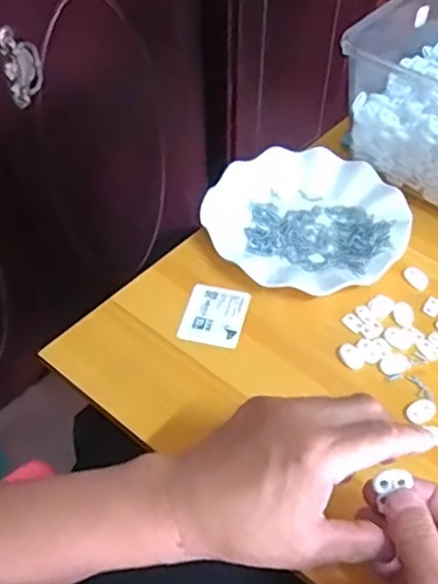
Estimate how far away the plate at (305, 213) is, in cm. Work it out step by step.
Endpoints: (199, 222), (411, 222)
True span ≈ 20.0 cm
Span in the image = 411 − 199 = 212 px
Focal length ≈ 620 px
Distance = focal length × true span ÷ span in the image = 620 × 20.0 ÷ 212 = 58.5 cm
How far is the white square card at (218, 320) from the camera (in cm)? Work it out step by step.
Endpoints: (184, 310), (244, 322)
True span ≈ 5.2 cm
Span in the image = √((244 − 184)² + (322 − 310)²) = 61 px
Distance = focal length × true span ÷ span in the image = 620 × 5.2 ÷ 61 = 52.9 cm
